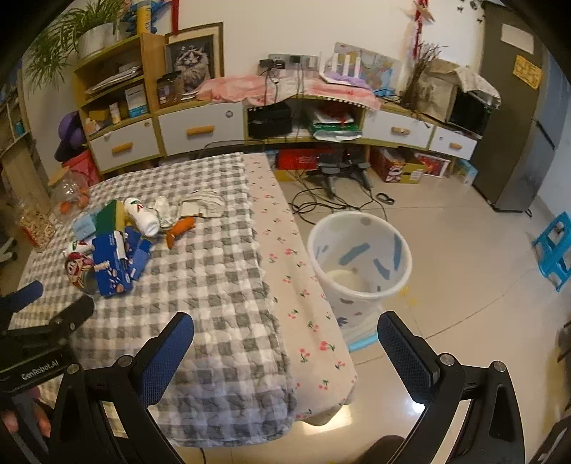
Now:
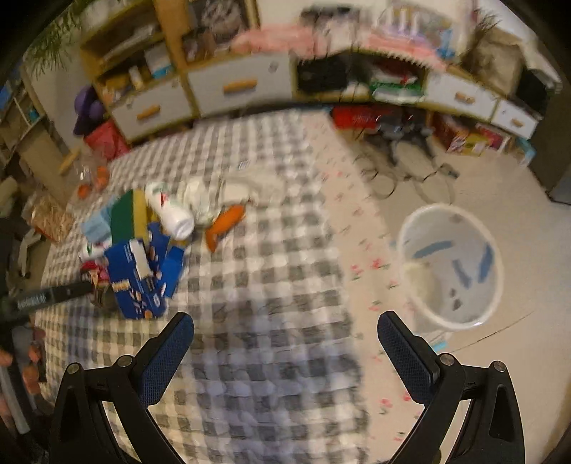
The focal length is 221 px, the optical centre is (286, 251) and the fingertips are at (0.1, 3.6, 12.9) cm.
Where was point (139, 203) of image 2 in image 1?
[120, 210]
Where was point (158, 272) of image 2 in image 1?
[131, 259]
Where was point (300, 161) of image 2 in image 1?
[238, 187]
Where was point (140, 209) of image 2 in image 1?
[121, 214]
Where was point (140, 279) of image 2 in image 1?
[118, 259]
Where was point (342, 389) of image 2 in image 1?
[262, 336]
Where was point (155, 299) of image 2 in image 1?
[126, 277]
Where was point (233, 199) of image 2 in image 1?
[187, 214]
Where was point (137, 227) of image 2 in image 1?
[118, 225]
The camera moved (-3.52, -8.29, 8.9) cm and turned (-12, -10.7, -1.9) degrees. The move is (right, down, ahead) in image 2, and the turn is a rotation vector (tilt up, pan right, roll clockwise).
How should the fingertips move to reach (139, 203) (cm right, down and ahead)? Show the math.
Match in image 1: (120, 210)
Lens distortion: too large to triangulate
Estimated depth ~ 24.0 cm
Right of the camera ~ -19.4 cm
Down from the camera ~ -6.3 cm
From the fingertips = (right, down, depth) - fingertips = (-19.4, -6.3, 24.0) - (0.1, 3.6, 12.9) = (-19.5, -9.9, 11.1) cm
Would closing now pinch that exact spot? no
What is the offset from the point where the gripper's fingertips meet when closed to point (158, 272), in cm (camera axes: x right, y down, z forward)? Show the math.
Match in image 1: (131, 259)
Lens distortion: large, but it has little effect on this depth
Without the rotation = (131, 259) rotated by (12, 10.7, 1.9) degrees = (185, 210)
Shift in y = 210 - 272 = -62 px
Pixels from centre = 210 - 251 = -41 px
Depth = (focal length * move down - pixels from centre * move ahead) / shift = (221 * (-8.29) - (-41) * 8.9) / (-62) = (-1832.09 - (-364.9)) / (-62) = -1467.19 / (-62) = 23.7 cm
Right of the camera ~ -15.6 cm
Down from the camera ~ 2.6 cm
From the fingertips = (right, down, depth) - fingertips = (-15.6, 2.6, 23.7) - (0.1, 3.6, 12.9) = (-15.7, -1.0, 10.8) cm
Would closing now pinch that exact spot? no
